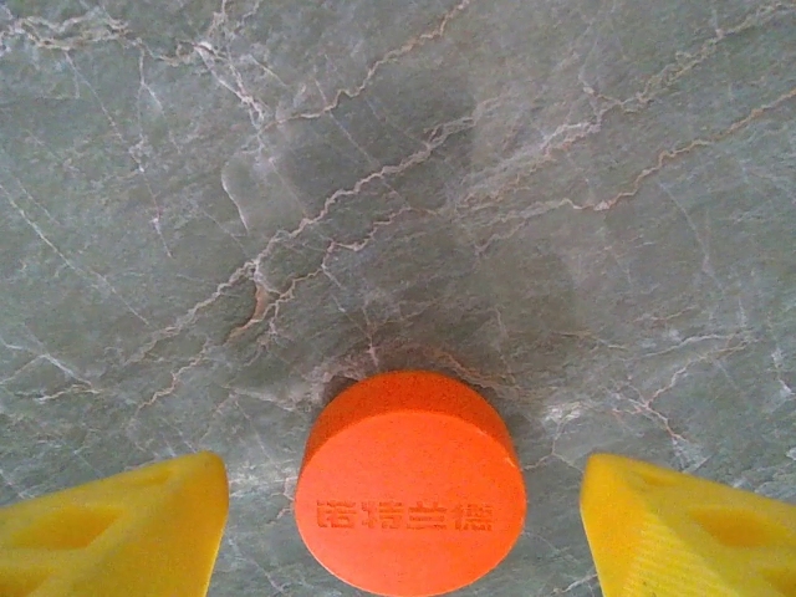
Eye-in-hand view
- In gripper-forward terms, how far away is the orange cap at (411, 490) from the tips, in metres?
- 0.007 metres
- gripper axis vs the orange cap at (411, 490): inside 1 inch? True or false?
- true
